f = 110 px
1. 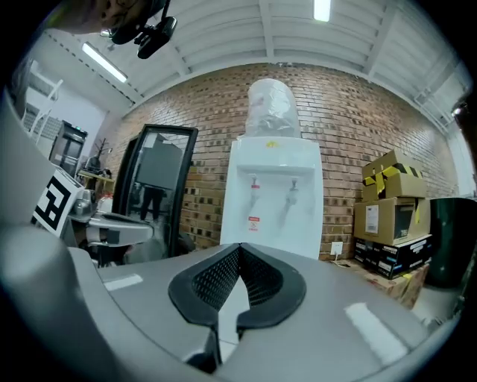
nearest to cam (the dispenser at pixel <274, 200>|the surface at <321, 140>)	dispenser at pixel <274, 200>
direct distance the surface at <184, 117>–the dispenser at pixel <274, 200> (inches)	53
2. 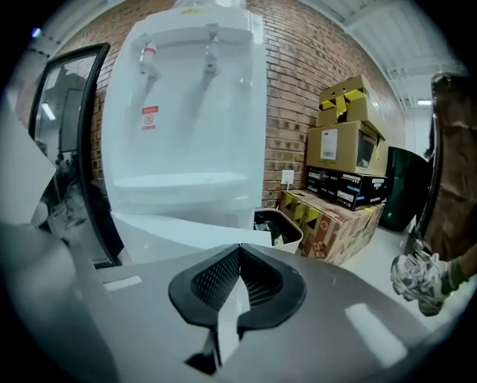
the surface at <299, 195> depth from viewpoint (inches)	22
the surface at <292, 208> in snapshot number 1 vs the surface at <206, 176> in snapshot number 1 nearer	surface at <292, 208> in snapshot number 1
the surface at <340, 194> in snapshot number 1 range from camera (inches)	24
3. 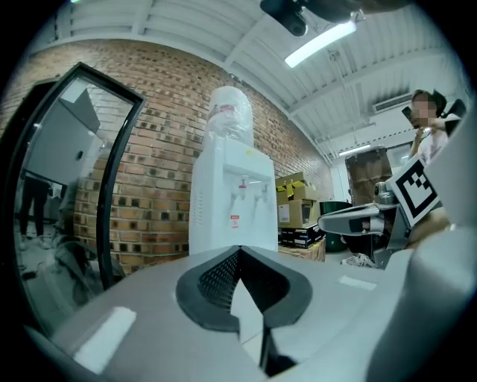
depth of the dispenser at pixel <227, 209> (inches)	14
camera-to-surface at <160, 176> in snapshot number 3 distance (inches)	22
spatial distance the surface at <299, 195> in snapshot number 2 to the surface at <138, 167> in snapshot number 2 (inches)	26
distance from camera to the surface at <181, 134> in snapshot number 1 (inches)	24
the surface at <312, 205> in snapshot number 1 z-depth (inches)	11
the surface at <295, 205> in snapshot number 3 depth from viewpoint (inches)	33
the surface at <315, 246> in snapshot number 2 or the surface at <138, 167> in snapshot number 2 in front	surface at <138, 167> in snapshot number 2
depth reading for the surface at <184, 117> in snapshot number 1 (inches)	42
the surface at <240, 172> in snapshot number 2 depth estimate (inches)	7
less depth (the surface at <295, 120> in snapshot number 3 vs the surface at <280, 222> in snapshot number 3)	surface at <280, 222> in snapshot number 3
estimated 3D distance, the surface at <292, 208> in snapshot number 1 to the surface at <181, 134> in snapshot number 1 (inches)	28
